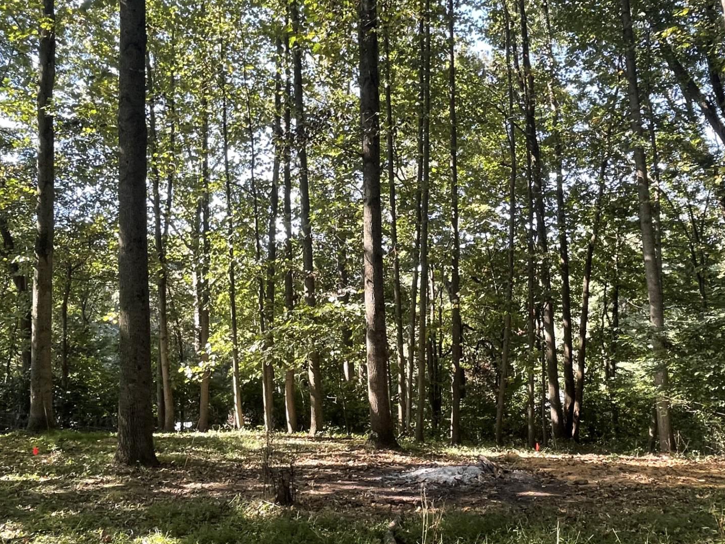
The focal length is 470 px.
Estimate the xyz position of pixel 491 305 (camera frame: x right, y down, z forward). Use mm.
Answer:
(4178, 1064, 14843)

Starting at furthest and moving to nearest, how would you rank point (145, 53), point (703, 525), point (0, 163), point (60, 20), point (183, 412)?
point (183, 412) → point (0, 163) → point (60, 20) → point (145, 53) → point (703, 525)

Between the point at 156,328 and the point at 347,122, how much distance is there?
18.0 meters

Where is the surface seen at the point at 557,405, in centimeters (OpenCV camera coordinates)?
(566, 387, 1313)

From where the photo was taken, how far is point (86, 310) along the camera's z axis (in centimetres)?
2614

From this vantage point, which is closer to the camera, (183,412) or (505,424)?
(505,424)

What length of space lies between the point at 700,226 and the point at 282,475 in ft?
50.9

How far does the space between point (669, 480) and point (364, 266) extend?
565cm

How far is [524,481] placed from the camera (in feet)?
20.1

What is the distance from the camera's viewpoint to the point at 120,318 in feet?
23.0

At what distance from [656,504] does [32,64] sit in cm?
1659

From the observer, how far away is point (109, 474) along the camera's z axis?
6.65 metres

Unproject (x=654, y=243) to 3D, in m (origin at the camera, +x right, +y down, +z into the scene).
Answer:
(6.17, -0.60, 9.45)

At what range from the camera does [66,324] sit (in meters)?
19.4

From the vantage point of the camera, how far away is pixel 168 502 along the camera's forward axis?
17.3 ft

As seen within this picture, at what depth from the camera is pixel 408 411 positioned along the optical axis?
12406 mm

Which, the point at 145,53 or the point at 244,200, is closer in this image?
the point at 145,53

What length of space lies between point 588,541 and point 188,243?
40.7ft

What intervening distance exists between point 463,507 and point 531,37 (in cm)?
1377

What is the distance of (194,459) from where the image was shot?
25.8ft

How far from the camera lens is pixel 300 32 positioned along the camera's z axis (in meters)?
12.0

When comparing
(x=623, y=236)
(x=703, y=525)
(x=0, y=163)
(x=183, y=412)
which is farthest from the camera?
(x=183, y=412)

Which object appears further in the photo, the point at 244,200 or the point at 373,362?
the point at 244,200
